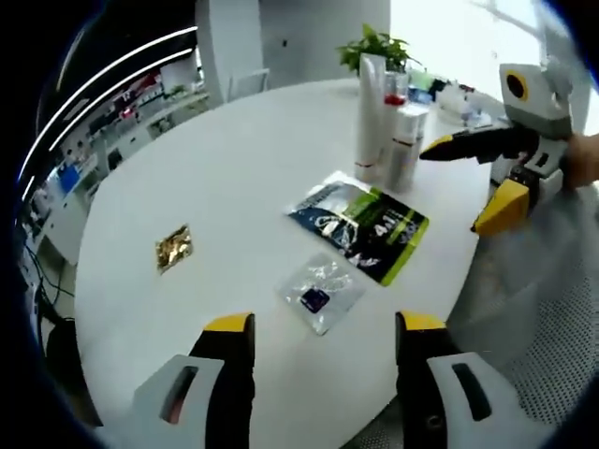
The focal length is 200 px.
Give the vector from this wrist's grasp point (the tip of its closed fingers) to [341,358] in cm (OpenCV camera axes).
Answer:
(2.2, 6.0, 2.0)

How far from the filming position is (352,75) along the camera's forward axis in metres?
1.94

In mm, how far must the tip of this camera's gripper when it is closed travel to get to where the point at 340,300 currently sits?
63

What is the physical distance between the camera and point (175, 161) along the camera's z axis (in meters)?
0.41

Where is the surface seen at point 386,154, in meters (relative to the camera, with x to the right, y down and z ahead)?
(0.093, -0.104, 0.250)

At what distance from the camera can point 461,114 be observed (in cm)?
51.2

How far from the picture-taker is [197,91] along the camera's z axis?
292.0 cm

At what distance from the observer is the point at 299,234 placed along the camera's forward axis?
233 mm

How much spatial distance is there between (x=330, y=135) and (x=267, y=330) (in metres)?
0.41

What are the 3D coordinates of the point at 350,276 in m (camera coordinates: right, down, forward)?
(0.032, 0.047, 0.196)

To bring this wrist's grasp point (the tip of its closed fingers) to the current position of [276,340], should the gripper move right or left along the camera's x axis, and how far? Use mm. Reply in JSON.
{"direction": "left", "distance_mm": 36}

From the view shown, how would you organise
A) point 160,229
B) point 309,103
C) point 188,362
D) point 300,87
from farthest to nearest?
point 300,87
point 309,103
point 160,229
point 188,362

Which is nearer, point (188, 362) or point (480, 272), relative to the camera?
point (188, 362)

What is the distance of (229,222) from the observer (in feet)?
0.82

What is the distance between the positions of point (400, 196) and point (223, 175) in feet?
1.01

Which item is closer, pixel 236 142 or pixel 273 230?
pixel 273 230

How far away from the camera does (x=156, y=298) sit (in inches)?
6.89

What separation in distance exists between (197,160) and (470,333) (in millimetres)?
584

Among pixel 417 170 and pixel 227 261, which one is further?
pixel 417 170

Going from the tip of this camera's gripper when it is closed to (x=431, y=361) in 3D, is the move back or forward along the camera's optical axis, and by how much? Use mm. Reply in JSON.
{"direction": "back", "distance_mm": 70}

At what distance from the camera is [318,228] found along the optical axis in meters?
0.23

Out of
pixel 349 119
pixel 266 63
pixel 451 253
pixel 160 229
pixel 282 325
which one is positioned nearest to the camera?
pixel 282 325

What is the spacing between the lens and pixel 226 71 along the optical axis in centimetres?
167.6

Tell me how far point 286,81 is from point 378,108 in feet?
10.38

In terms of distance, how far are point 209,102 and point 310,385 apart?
10.179 feet

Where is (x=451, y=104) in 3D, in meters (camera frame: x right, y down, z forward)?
(0.495, -0.470, 0.502)

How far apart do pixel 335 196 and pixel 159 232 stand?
11.29 inches
